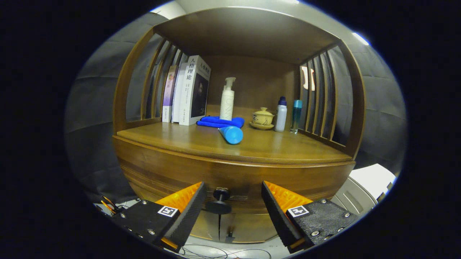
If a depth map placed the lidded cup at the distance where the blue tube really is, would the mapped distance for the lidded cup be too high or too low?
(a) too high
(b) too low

(b) too low

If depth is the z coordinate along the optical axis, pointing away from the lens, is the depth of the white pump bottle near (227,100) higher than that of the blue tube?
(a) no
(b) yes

(b) yes

